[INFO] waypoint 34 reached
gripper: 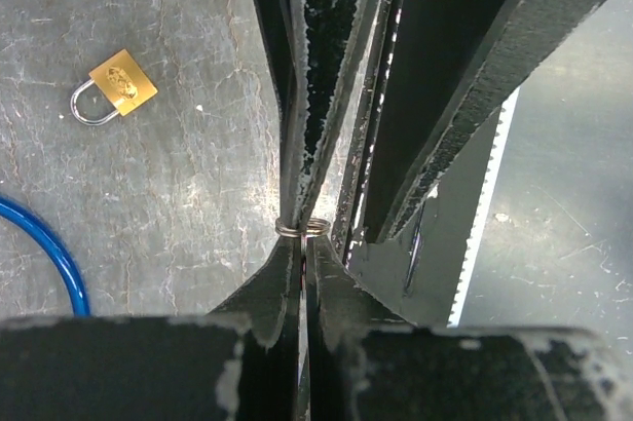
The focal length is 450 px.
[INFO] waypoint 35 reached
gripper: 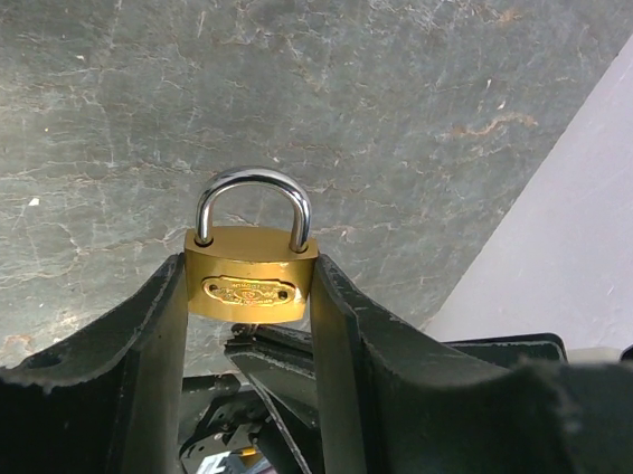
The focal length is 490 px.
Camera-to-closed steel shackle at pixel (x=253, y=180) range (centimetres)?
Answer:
11.8 cm
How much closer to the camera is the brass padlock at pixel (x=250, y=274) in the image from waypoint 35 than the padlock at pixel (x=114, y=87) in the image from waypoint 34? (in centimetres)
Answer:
18.4 cm
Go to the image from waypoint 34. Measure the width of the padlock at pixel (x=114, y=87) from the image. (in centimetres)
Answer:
3.5 cm
